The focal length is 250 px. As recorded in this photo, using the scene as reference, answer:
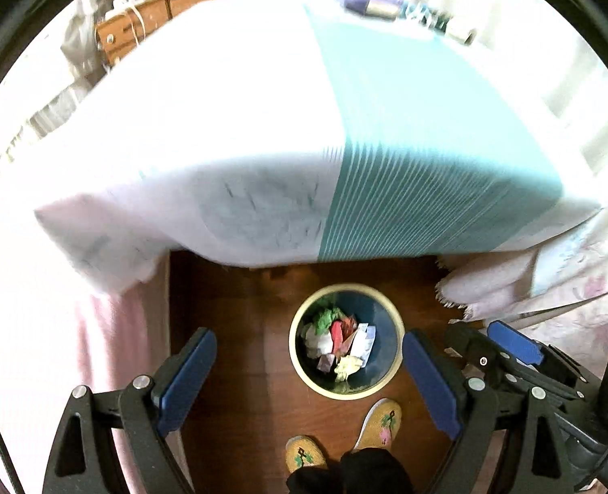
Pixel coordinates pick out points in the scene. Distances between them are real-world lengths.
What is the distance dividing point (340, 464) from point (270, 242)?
2.325ft

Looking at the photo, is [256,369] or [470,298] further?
[256,369]

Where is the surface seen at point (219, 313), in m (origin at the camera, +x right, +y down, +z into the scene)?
(-0.252, 0.195, 0.695)

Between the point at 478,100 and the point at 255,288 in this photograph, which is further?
the point at 255,288

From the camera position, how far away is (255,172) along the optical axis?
0.12 metres

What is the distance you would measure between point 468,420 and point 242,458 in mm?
766

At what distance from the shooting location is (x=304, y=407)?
0.60 meters

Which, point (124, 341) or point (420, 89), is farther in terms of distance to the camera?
point (124, 341)

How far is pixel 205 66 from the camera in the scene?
150mm

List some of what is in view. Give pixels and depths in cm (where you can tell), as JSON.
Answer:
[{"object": "bin", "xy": [304, 346]}, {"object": "floor", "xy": [235, 322], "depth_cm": 69.0}, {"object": "cloth-covered table", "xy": [267, 132], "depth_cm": 11.4}]

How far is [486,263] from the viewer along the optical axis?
1.537ft

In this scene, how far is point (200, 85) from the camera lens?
13.6cm

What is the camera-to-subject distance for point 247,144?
111 mm

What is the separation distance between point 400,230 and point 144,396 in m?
0.19

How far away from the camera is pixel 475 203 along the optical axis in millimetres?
151

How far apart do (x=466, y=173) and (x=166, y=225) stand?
195mm

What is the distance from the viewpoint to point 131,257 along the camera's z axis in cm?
20.0

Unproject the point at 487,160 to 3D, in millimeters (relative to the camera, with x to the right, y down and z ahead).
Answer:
(118, -58, 122)
